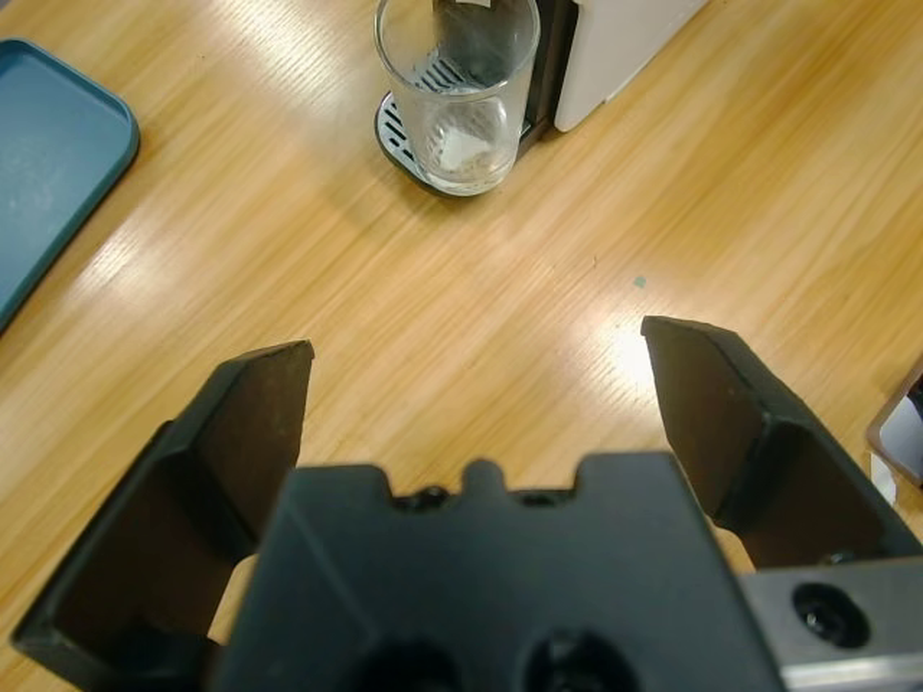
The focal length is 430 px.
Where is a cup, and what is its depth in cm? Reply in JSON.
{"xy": [456, 56], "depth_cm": 26.1}
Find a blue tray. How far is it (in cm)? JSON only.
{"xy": [68, 133], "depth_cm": 29.5}
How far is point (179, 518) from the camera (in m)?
0.074
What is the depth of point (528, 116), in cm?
26.6
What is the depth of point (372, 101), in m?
0.299
